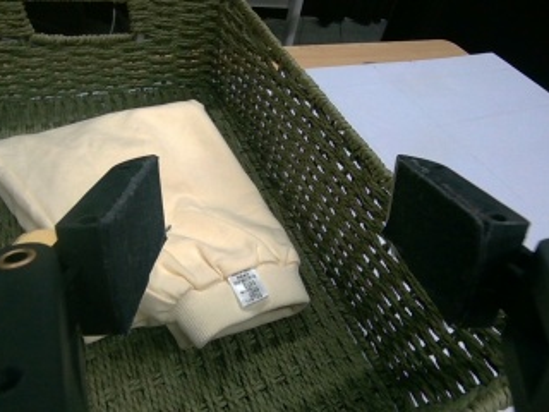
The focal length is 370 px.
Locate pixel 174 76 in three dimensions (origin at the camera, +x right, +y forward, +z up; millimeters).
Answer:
(-108, 393, 139)

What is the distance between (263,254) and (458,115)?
1.319ft

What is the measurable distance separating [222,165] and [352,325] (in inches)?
6.11

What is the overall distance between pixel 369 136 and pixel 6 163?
35.3 cm

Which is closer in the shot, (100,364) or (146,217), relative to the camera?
(146,217)

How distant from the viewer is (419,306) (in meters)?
0.207

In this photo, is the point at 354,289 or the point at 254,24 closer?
the point at 354,289

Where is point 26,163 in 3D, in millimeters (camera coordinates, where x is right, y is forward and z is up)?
(-162, 234, 27)

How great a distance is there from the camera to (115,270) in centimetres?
7.5

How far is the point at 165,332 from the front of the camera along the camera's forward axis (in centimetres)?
23.6

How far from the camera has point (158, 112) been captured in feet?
1.000

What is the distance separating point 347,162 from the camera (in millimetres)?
232

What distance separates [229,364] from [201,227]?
0.290 feet

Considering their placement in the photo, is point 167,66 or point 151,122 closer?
point 151,122

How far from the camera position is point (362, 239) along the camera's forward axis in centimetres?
23.5

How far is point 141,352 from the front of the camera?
0.225 meters

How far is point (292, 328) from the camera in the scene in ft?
0.839
